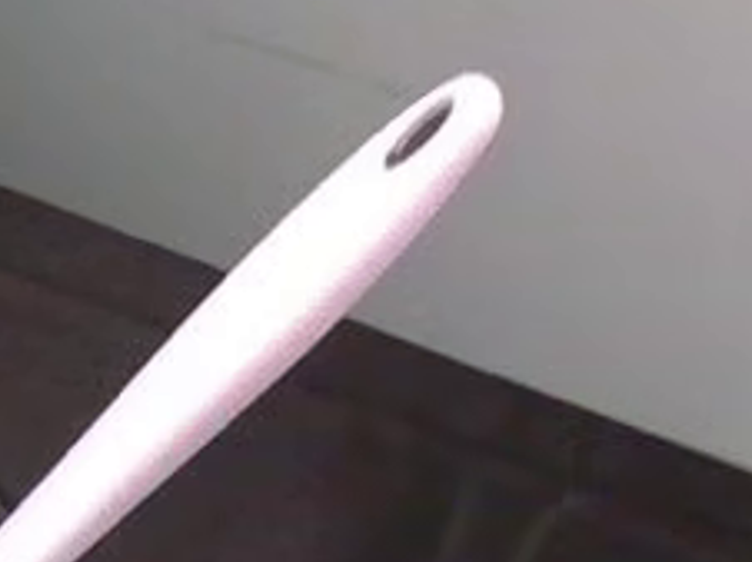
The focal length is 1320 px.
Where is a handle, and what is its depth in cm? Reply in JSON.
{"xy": [284, 297], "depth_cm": 14.2}
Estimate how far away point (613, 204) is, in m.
0.71
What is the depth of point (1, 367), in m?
0.37
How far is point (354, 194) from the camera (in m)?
0.14
